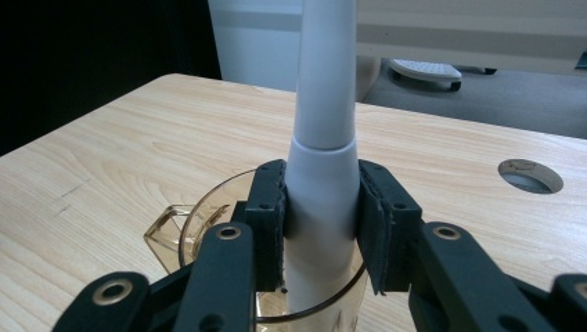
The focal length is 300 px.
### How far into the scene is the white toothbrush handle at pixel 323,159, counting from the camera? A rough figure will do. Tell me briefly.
About 8 centimetres.

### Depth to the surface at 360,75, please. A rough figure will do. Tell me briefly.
Roughly 144 centimetres.

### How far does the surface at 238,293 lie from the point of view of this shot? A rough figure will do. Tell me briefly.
5 centimetres, roughly.

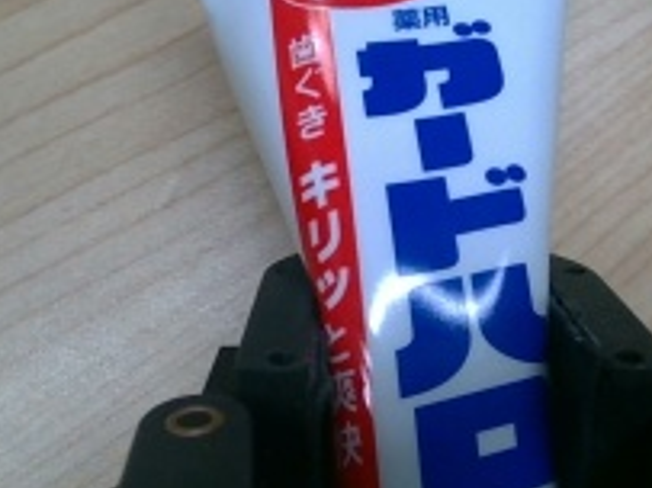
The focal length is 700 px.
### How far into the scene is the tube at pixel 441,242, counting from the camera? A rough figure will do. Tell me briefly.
About 8 centimetres.

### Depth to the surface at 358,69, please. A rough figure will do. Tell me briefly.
Roughly 8 centimetres.

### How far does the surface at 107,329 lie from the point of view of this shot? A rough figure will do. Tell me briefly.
12 centimetres, roughly.

